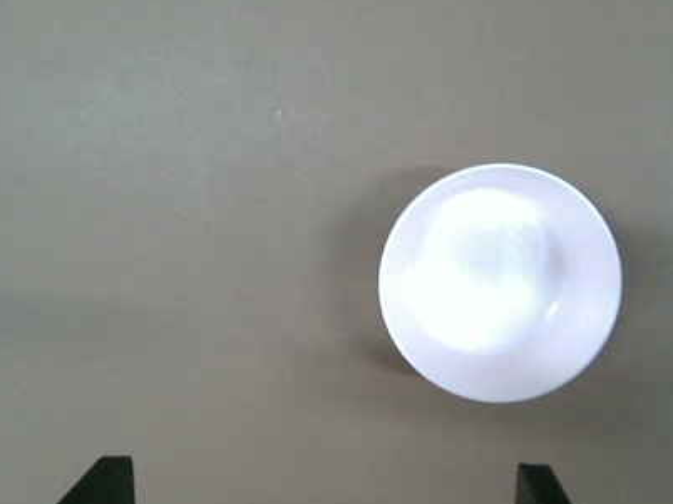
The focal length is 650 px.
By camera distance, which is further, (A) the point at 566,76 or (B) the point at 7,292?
(B) the point at 7,292

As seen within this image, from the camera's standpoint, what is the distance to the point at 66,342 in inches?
15.00

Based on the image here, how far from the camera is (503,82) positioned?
34.8 cm

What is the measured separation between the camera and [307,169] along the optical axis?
36.1 centimetres

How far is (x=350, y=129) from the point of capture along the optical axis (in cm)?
35.7

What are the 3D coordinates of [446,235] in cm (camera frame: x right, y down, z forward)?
(5.9, -0.9, 34.6)

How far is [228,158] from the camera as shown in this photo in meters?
0.364

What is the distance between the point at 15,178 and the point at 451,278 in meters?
0.251

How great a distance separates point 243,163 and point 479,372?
0.565ft

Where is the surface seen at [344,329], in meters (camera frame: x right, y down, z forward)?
(0.005, 0.043, 0.368)

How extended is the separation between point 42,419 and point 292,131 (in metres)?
0.223

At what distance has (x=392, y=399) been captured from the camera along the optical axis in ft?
1.210

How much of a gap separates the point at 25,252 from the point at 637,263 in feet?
1.132

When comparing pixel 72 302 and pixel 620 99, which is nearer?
pixel 620 99

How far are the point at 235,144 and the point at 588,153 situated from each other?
0.637 ft

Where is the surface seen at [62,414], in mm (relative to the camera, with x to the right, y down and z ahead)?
(-160, 95, 385)

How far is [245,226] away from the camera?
0.366 metres

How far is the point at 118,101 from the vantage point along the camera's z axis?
0.366 metres

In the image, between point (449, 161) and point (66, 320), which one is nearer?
point (449, 161)

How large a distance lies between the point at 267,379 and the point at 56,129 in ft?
0.603

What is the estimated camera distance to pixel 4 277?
38.1cm
